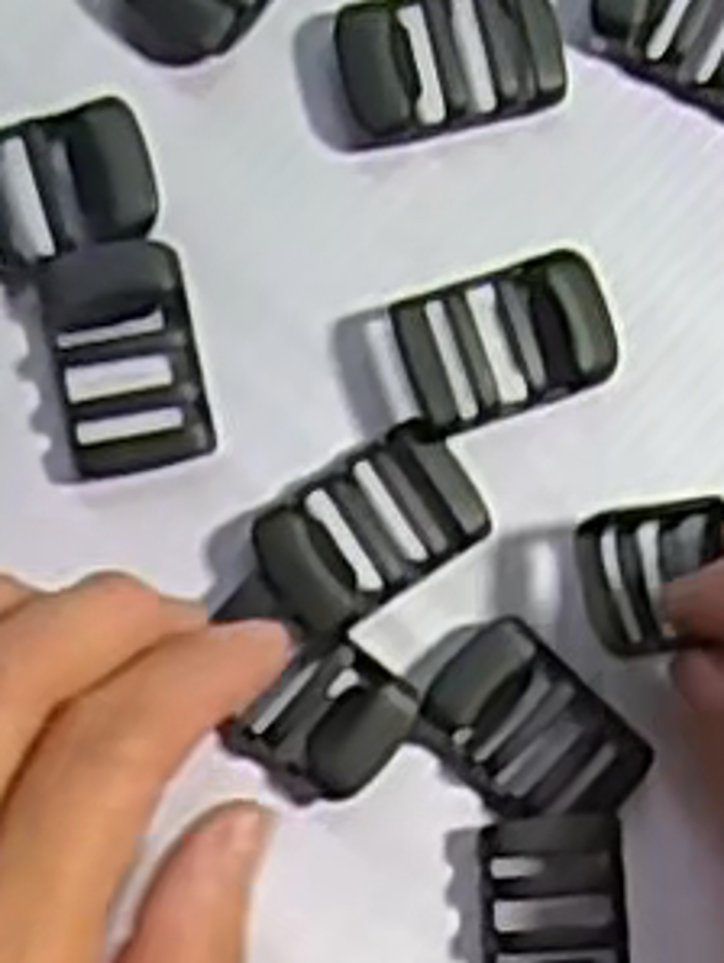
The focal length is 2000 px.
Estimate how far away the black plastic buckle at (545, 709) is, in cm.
34.3
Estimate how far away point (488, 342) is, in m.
0.340
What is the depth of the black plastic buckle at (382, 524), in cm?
34.3
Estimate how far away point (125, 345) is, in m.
0.340
